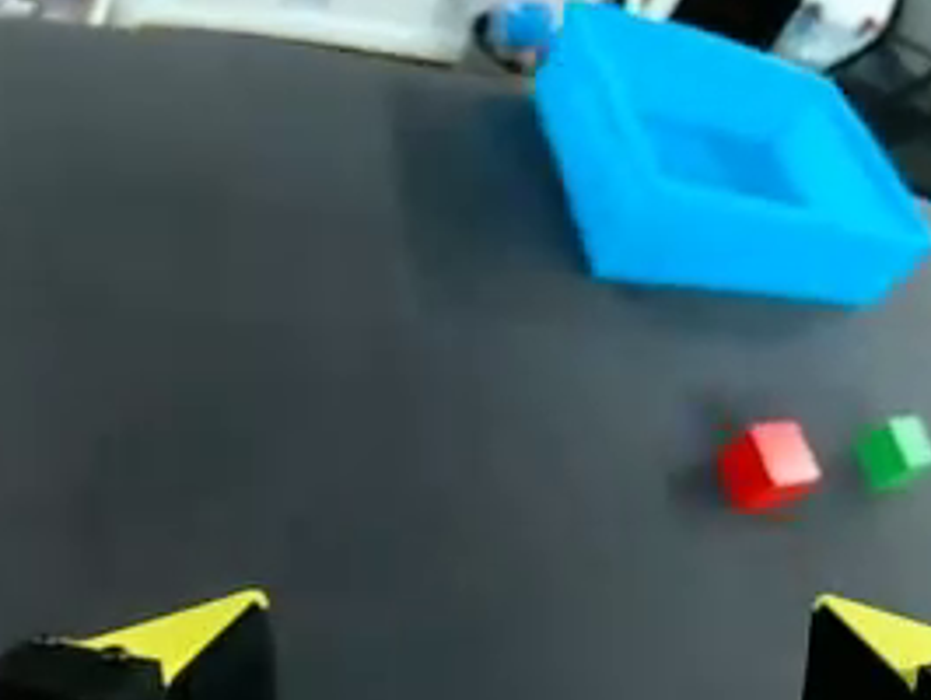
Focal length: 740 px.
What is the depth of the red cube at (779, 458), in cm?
33.8
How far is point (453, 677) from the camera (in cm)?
22.6
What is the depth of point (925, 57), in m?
1.455
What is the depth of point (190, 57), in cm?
34.1
